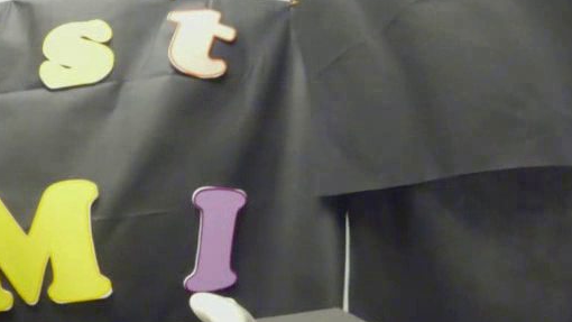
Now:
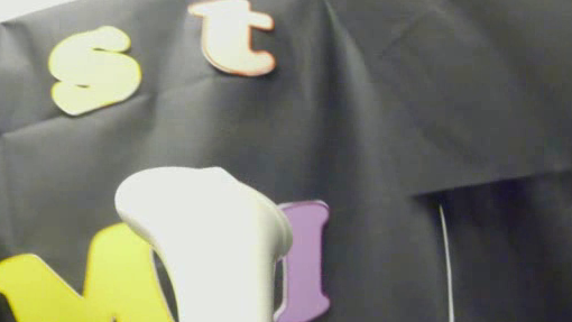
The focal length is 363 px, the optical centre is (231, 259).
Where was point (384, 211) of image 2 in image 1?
[293, 205]
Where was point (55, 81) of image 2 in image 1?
[44, 59]
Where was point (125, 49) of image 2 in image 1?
[106, 41]
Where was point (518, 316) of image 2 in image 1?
[398, 308]
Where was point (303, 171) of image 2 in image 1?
[231, 162]
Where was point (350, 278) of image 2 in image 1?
[258, 261]
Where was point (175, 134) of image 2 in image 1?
[130, 117]
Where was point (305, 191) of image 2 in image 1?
[229, 179]
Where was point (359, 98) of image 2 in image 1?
[294, 108]
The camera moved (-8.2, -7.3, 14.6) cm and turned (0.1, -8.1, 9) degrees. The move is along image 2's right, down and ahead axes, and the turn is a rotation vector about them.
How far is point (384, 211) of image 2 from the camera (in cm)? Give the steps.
Same point in image 1: (293, 205)
Lens distortion: too large to triangulate
Estimated depth ~ 78.9 cm
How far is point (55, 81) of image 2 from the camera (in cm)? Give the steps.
Same point in image 1: (44, 59)
Lens distortion: too large to triangulate
Estimated depth ~ 65.0 cm
